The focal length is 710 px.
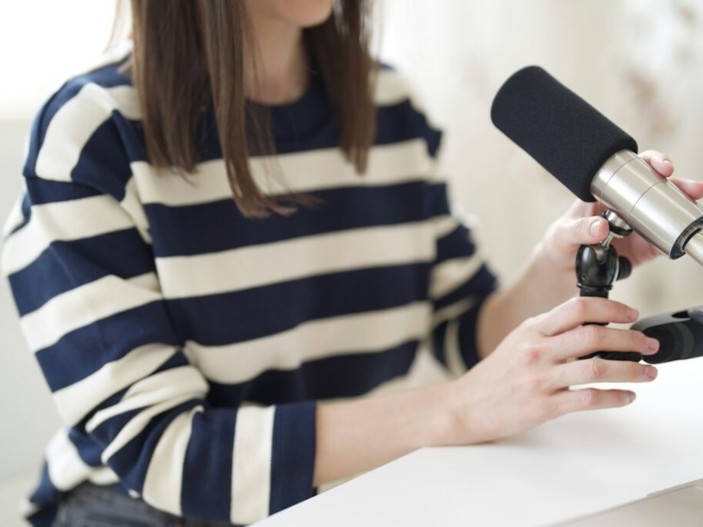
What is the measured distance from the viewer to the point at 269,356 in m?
0.77

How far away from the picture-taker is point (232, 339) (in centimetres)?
74

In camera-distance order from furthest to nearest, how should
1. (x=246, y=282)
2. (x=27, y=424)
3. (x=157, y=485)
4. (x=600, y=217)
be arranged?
(x=27, y=424)
(x=246, y=282)
(x=157, y=485)
(x=600, y=217)

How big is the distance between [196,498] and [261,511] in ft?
0.19

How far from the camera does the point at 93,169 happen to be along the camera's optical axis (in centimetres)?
66

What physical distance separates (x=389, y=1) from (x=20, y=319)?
0.92 metres

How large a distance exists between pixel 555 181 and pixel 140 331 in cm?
108

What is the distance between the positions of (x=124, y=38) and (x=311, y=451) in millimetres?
530

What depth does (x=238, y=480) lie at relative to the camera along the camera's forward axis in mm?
610

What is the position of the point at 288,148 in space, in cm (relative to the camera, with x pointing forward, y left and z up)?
(82, 7, 13)

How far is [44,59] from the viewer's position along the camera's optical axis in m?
1.08

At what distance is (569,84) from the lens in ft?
5.18

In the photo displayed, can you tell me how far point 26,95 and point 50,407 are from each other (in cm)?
44

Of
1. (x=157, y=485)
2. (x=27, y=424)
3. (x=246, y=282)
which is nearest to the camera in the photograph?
(x=157, y=485)

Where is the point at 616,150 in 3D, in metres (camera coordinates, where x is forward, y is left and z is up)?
(0.48, -0.18, 0.08)

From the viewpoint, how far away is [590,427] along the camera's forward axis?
1.81 ft

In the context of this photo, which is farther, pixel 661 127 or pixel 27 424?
pixel 661 127

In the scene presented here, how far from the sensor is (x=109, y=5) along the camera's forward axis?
110cm

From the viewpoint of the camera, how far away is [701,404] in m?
0.57

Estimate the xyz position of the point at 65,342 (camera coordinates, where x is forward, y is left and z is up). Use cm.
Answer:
(65, 26, -7)

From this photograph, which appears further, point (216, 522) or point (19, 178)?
point (19, 178)

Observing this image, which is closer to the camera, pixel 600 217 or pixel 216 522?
pixel 600 217

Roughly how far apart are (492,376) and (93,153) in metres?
0.42
